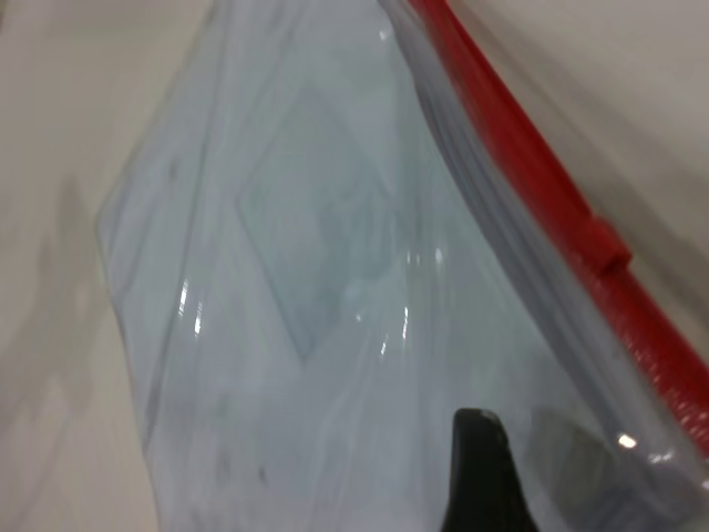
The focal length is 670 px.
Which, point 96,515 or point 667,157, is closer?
point 667,157

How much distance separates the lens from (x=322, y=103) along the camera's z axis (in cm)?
24.9

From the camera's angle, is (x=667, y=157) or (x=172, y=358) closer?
(x=667, y=157)

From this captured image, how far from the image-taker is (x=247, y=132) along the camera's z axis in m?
0.287

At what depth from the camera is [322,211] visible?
0.792ft

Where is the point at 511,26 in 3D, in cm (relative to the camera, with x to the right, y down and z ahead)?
(4.5, -6.8, 18.9)

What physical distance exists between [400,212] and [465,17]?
2.38 inches

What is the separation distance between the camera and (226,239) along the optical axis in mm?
288

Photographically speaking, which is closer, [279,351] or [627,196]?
[627,196]

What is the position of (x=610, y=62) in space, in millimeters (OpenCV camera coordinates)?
(64, -51, 165)

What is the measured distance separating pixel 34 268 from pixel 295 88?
0.970 ft

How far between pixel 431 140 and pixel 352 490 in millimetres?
111

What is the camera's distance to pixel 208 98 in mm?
316

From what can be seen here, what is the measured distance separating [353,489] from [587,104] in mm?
131

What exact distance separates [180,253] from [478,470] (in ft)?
0.797

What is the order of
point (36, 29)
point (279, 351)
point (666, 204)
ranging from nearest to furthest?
1. point (666, 204)
2. point (279, 351)
3. point (36, 29)

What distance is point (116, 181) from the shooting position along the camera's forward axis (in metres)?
0.384

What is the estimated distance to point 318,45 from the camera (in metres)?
0.256

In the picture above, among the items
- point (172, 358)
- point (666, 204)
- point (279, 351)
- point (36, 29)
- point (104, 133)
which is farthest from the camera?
point (36, 29)

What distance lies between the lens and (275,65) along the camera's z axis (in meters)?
0.277

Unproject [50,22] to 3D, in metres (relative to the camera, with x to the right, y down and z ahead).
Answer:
(-0.227, -0.190, 0.517)

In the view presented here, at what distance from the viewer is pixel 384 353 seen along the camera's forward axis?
0.684ft

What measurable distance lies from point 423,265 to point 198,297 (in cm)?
13.3
